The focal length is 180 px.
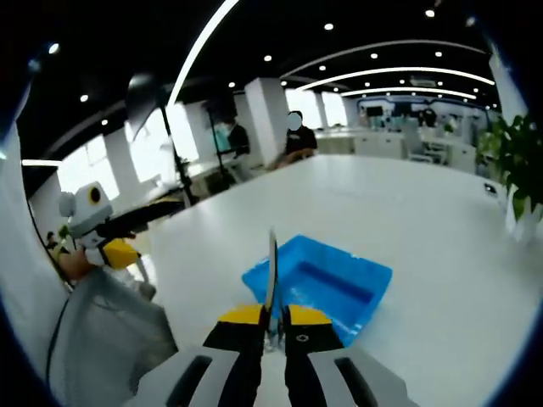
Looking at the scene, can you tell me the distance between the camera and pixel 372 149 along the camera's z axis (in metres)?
2.206

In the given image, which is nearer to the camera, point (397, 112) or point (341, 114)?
point (397, 112)

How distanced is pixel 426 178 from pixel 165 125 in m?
1.268

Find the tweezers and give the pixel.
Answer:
[272,263]

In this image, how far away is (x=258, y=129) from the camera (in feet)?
12.964

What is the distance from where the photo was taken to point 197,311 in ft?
0.821

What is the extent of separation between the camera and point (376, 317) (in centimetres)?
17.9

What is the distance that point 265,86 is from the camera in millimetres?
3195

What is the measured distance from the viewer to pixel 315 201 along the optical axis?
21.03 inches

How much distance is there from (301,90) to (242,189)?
5.285 m

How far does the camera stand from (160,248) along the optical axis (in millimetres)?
475

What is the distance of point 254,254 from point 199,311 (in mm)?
162

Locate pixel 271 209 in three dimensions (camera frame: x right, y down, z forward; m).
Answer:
(-0.006, -0.024, 0.555)

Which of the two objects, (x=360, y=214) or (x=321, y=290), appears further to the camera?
(x=360, y=214)

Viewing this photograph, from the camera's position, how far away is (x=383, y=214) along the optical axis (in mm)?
385

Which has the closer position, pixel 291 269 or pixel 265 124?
pixel 291 269

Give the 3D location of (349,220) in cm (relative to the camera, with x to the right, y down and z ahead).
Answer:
(17.9, 0.8, 40.1)

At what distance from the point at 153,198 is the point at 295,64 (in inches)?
163.70
